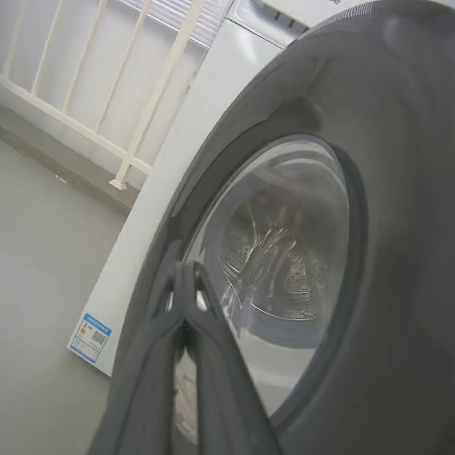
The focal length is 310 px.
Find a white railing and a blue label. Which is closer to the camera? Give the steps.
White railing: at (78, 77), depth ≈ 129.3 cm
Blue label: at (89, 337), depth ≈ 62.6 cm
Comparison: 62.6 < 129.3
Closer: blue label
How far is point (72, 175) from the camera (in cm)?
130.8
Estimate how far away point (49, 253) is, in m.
0.928
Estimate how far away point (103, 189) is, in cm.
127.6
